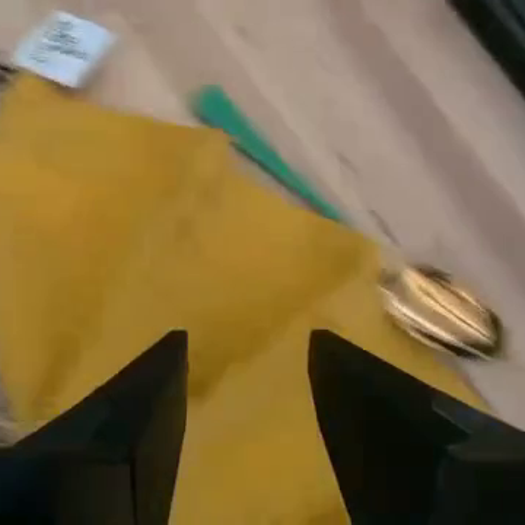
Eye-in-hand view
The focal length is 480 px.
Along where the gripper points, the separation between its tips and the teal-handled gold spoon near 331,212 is 15.8 centimetres.
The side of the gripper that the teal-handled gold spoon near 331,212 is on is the right.
